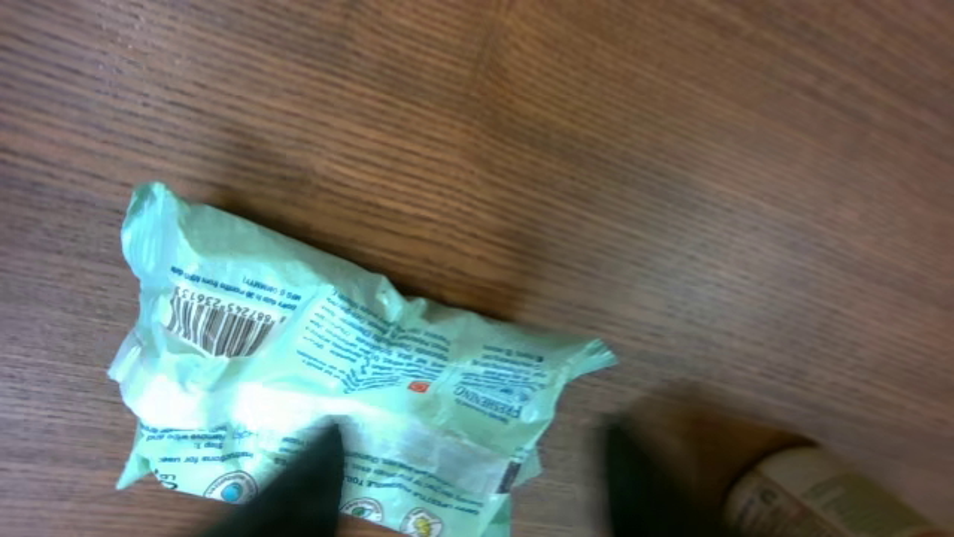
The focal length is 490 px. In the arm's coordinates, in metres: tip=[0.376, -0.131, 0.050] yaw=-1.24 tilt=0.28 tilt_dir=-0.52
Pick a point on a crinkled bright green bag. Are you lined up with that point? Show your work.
Crinkled bright green bag: at (216, 352)
Going straight down, the gripper lands at: (457, 392)
Offset right in the image ≈ -0.050 m
Offset up in the image ≈ 0.015 m
Image right, in the arm's axes = (cos(yaw), sin(yaw)) = (cos(-1.24), sin(-1.24)) = (0.325, -0.946)
Image up, in the arm's axes = (-sin(yaw), cos(yaw)) = (0.946, 0.325)
Move = offset right × image right + offset up × image up = -0.050 × (0.325, -0.946) + 0.015 × (0.946, 0.325) = (-0.002, 0.052) m
Goal = tip + move = (0.376, -0.131) + (-0.002, 0.052) = (0.374, -0.079) m
Distance to move = √((-0.002)² + 0.052²) = 0.052 m
Lined up (within 0.02 m)? 0.052 ≥ 0.02, so no
